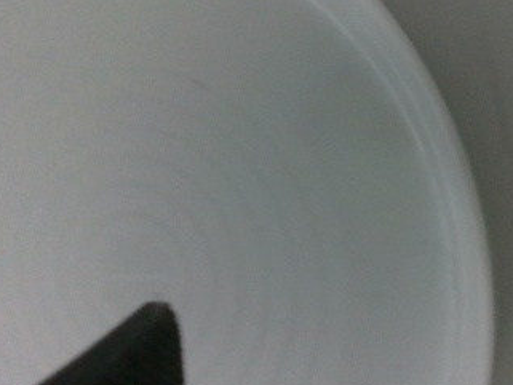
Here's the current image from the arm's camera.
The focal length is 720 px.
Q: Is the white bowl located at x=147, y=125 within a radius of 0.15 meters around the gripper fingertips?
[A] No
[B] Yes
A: [B] Yes
